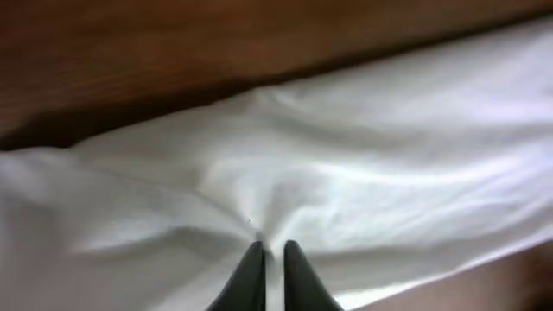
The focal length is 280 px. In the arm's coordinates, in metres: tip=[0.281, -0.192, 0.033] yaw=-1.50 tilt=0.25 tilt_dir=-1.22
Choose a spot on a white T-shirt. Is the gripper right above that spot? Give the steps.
White T-shirt: at (363, 164)
Spot straight below the gripper: (254, 193)
Error right in the picture: about 0.055 m
Error up in the picture: about 0.010 m
Picture right, in the arm's axes = (cos(yaw), sin(yaw)) = (cos(-1.50), sin(-1.50)) = (0.071, -0.997)
Picture up, in the arm's axes = (-sin(yaw), cos(yaw)) = (0.997, 0.071)
Move = error right * picture right + error up * picture up = 0.055 * (0.071, -0.997) + 0.010 * (0.997, 0.071) = (0.014, -0.054) m
Goal = tip + move = (0.281, -0.192) + (0.014, -0.054) = (0.295, -0.246) m
Distance to move = sqrt(0.014^2 + (-0.054)^2) = 0.056 m
Lined up (within 0.02 m)? 0.056 >= 0.02, so no
